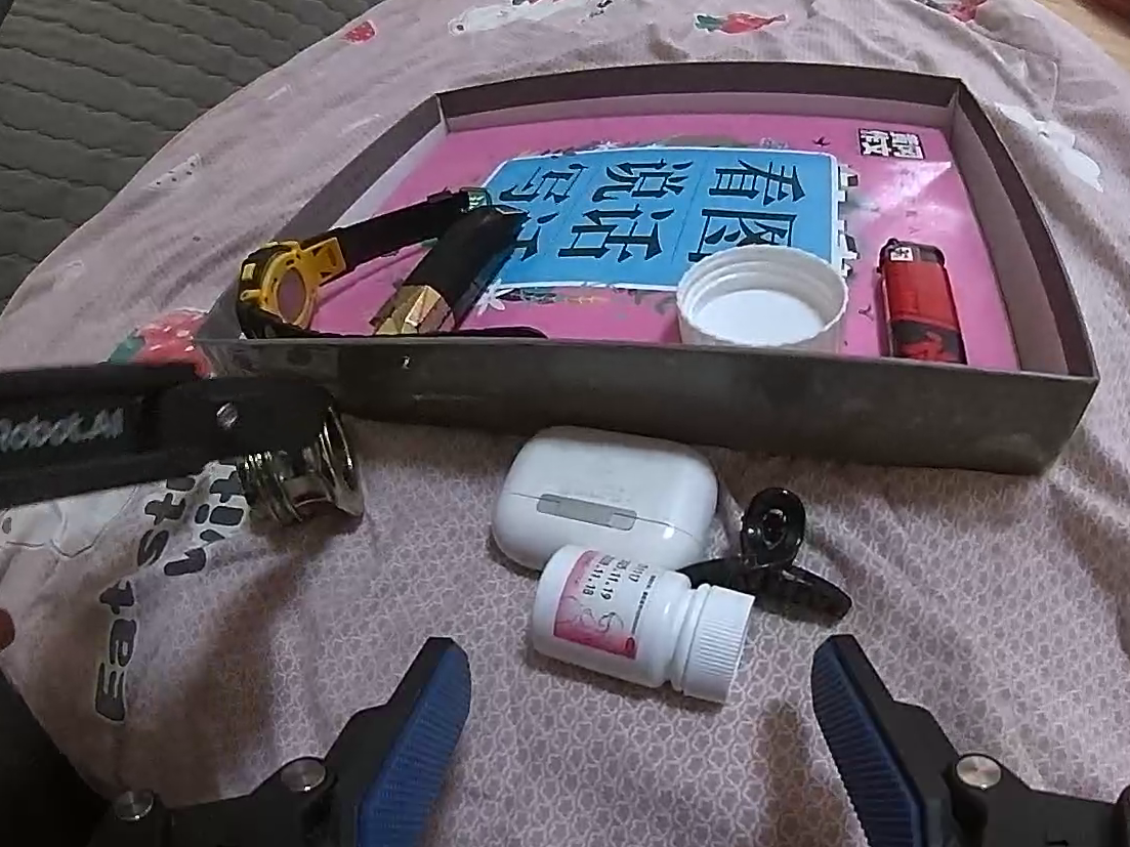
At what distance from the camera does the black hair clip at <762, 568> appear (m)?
I'd say 0.145 metres.
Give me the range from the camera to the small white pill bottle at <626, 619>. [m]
About 0.131 metres from the camera.
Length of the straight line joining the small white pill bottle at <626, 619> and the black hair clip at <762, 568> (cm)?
Roughly 3.6 centimetres.
